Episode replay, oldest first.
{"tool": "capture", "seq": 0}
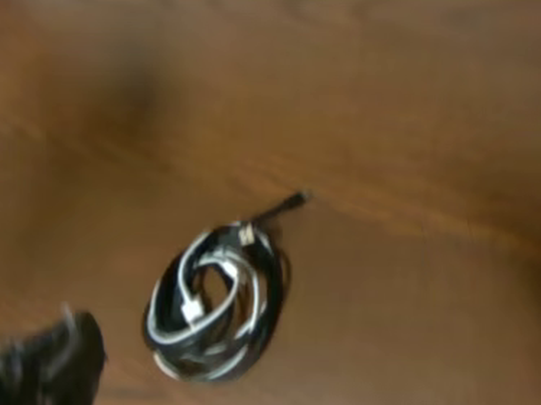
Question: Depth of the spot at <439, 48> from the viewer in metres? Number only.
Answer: 0.443

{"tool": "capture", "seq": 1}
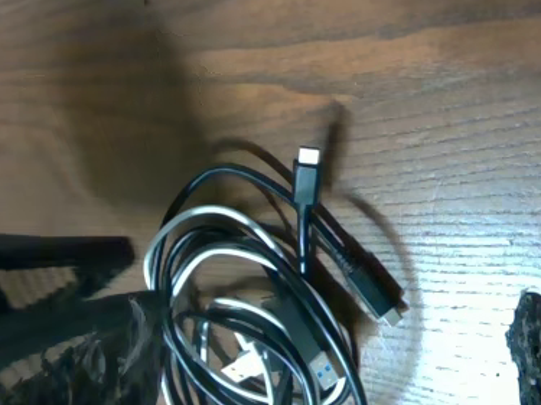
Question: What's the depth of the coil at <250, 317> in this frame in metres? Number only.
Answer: 0.219

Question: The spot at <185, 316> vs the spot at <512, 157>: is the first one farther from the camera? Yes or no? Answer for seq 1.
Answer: Yes.

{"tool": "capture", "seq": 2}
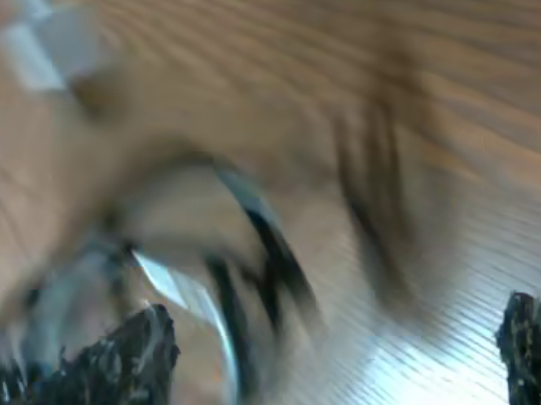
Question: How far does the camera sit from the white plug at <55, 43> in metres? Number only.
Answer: 0.544

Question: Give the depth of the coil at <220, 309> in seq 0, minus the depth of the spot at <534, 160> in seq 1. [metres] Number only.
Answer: 0.229

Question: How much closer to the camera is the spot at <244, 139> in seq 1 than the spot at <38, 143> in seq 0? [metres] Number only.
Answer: 0.353

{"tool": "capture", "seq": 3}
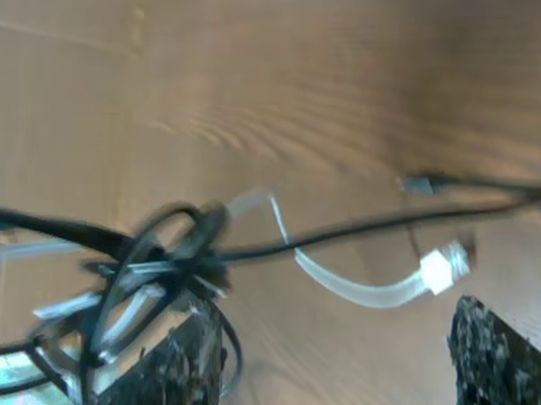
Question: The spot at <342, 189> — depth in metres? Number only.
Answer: 0.365

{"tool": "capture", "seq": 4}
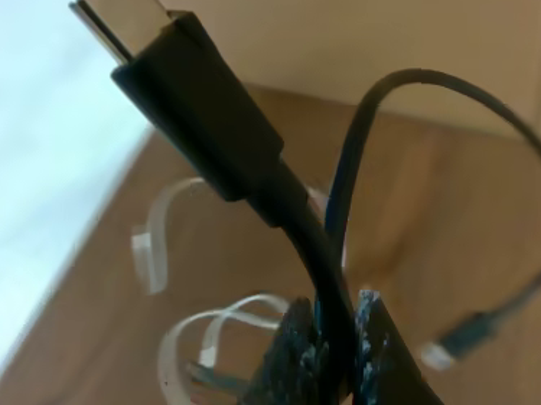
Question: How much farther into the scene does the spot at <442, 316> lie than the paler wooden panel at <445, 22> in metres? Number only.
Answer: 0.054

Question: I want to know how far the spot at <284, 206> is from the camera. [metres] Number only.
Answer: 0.083

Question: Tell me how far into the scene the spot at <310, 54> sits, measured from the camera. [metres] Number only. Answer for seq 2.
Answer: 0.276

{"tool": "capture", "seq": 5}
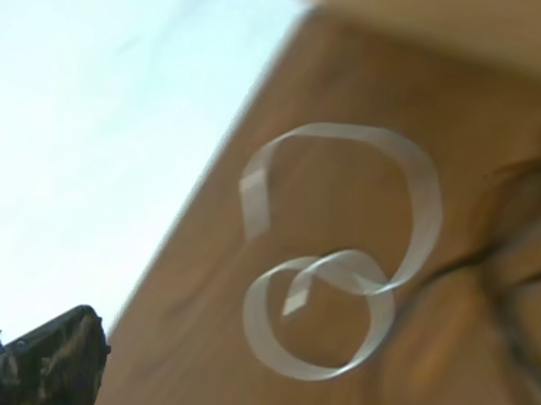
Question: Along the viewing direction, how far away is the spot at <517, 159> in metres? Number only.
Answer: 0.354

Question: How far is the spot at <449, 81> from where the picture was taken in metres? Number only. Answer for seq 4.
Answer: 0.362

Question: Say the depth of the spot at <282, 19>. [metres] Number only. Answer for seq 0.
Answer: 0.535

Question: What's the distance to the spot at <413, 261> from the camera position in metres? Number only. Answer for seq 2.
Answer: 0.222

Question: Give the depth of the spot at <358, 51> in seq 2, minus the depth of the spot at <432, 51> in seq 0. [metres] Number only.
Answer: -0.193

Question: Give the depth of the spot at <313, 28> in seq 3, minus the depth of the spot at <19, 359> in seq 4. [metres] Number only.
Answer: -0.102

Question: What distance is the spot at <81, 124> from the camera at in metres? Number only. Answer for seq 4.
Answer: 0.510

